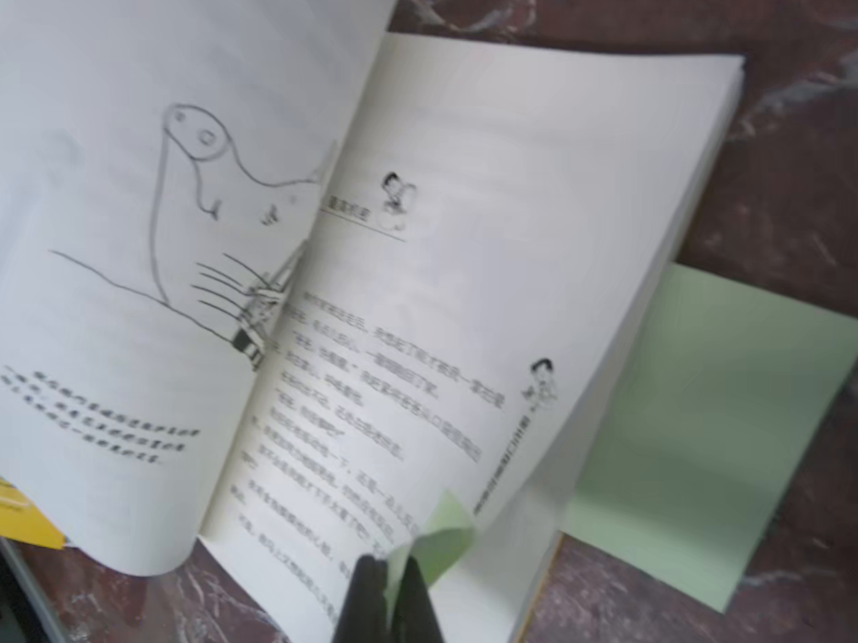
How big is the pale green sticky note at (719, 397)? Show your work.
Real size ~ 7.6 cm
Opposite edges: (635, 564), (773, 294)
Size in the image = sqrt((773 - 635)**2 + (564 - 294)**2) = 303 px
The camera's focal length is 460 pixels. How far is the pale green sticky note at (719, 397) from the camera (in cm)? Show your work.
Distance = focal length * real size / size in the image = 460 * 7.6 / 303 = 11.5 cm
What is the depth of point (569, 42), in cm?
14.2
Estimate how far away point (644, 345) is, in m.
0.13
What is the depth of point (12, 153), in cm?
11.9
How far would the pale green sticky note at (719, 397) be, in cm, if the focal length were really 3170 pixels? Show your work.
Distance = focal length * real size / size in the image = 3170 * 7.6 / 303 = 79.5 cm
